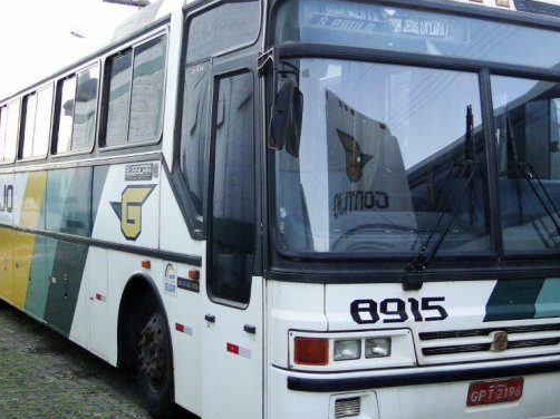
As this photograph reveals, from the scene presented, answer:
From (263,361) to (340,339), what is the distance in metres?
0.50

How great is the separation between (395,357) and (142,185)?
2.90m

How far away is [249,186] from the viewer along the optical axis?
504cm

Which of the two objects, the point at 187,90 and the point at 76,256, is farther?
the point at 76,256

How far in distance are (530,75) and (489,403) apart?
2.07 metres

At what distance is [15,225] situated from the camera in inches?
435

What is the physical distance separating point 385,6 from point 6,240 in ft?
26.5

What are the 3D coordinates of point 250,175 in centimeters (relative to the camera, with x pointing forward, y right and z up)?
(504, -18, 20)

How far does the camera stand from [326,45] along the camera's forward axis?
4785 mm

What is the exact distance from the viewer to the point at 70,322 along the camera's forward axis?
8596 millimetres

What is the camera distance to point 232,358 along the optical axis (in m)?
5.13

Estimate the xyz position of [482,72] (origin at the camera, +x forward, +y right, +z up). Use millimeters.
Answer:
(5160, 1242, 838)

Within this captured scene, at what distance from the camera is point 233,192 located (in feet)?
17.2

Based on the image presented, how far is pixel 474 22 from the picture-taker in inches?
209

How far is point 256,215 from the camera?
16.0 ft

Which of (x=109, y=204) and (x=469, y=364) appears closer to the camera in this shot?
(x=469, y=364)

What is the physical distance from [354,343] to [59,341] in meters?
6.67

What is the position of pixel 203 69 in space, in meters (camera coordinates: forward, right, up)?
(5.86, -0.53, 0.97)

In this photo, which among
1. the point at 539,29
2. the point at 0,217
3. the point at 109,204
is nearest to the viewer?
the point at 539,29

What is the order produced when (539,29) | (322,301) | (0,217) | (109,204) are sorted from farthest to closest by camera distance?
(0,217) > (109,204) > (539,29) > (322,301)

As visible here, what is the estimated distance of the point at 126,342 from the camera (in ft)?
23.7

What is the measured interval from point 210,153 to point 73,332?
3.82 metres

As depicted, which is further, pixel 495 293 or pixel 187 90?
pixel 187 90
